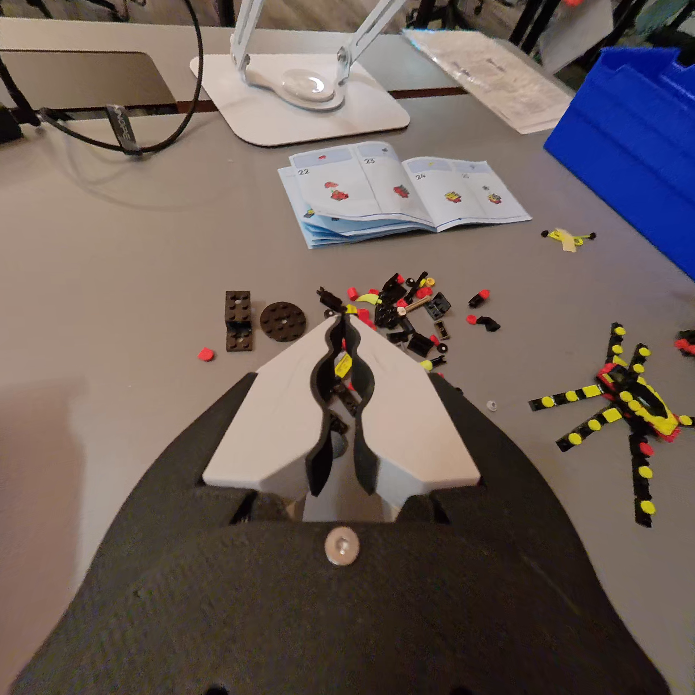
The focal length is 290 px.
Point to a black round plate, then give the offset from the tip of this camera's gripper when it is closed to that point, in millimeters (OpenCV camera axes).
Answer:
(282,321), offset (-46, -4, 57)

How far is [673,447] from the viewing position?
23.4 cm

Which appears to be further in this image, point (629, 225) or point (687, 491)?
point (629, 225)

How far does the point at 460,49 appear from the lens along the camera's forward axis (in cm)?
51.7

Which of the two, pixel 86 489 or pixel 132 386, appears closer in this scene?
pixel 86 489

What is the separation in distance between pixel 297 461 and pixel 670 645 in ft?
0.885

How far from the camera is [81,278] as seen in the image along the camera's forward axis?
194 millimetres

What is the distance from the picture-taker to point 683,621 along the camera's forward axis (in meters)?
0.178

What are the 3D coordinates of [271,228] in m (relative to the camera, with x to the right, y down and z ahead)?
(-0.065, -0.101, 0.248)

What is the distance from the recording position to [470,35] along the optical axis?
0.565 meters

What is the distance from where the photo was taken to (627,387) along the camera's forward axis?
226 millimetres

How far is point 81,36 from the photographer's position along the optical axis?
0.309m

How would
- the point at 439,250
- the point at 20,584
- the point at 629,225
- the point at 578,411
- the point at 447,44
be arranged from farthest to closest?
the point at 447,44 → the point at 629,225 → the point at 439,250 → the point at 578,411 → the point at 20,584

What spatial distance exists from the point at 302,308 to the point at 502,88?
55.6cm

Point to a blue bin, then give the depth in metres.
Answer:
[639,124], 0.329 metres

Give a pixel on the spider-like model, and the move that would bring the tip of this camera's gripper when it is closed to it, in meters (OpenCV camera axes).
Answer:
(631, 406), offset (0.216, 0.059, 0.069)

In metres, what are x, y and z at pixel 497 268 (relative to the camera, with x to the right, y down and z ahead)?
(0.148, -0.078, 0.287)

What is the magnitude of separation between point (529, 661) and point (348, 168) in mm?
314

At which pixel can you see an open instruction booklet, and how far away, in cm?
(406, 195), 27.7 cm

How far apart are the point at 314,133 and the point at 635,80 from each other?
354mm

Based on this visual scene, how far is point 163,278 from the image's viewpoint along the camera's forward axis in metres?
0.207
